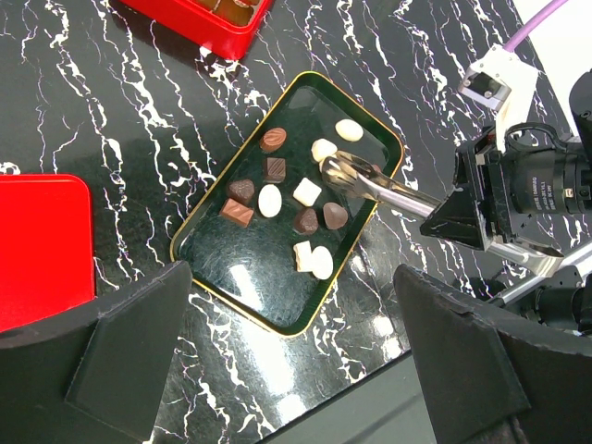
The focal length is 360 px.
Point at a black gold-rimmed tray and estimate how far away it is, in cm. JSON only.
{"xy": [245, 265], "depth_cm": 42.3}
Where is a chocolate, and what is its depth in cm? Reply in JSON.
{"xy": [235, 212], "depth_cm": 41.5}
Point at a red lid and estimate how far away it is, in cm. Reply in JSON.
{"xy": [46, 226], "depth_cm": 36.5}
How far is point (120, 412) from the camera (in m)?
0.089
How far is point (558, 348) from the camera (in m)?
0.065
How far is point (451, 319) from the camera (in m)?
0.102
